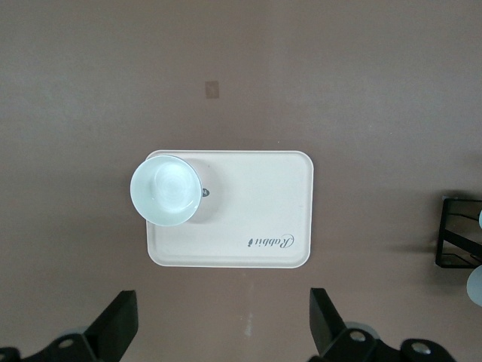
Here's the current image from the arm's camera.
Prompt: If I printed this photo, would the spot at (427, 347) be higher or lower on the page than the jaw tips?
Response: Lower.

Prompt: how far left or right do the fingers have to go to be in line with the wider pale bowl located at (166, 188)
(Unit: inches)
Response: Left by 5.0 inches.

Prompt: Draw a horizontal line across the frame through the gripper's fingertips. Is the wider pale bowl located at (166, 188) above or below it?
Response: Above.

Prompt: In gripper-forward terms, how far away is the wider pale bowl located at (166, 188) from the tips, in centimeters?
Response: Approx. 36.5 centimeters.

